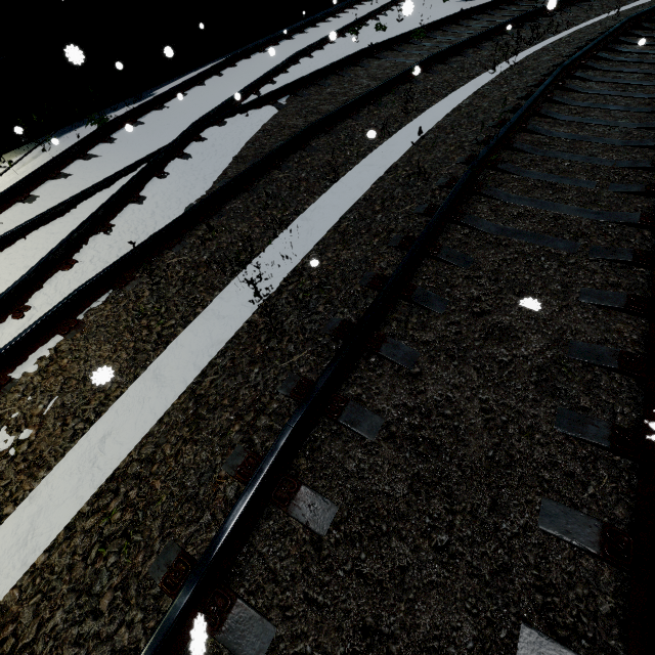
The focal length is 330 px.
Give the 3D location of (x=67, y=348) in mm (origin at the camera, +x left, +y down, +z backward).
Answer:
(2560, 206, -3219)

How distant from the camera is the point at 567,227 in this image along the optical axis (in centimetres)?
362

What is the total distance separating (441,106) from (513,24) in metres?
5.69

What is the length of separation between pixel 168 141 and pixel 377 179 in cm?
410

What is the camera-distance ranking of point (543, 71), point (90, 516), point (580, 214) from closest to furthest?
point (90, 516) < point (580, 214) < point (543, 71)

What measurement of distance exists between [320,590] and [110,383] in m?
2.49

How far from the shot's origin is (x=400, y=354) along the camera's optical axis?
276cm

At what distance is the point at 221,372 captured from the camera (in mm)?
2977

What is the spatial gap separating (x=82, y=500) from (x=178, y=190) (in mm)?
4267

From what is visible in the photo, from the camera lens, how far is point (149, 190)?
16.3 feet

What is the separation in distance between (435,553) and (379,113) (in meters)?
7.09

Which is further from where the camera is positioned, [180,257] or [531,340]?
[180,257]

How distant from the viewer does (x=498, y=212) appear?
3930 millimetres

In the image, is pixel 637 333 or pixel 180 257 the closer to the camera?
pixel 637 333

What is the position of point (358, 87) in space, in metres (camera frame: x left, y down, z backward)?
(-0.71, -5.46, -7.46)

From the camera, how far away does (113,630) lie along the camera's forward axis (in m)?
1.82

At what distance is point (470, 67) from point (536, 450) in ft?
29.9

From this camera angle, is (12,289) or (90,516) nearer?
(90,516)

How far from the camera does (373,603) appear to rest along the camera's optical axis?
180 centimetres

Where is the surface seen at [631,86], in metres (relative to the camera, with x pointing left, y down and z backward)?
(-5.50, -4.35, -5.91)

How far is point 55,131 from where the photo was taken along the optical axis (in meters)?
7.76

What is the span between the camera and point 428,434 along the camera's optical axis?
7.70 feet

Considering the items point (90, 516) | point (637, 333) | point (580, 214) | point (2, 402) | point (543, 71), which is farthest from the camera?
point (543, 71)
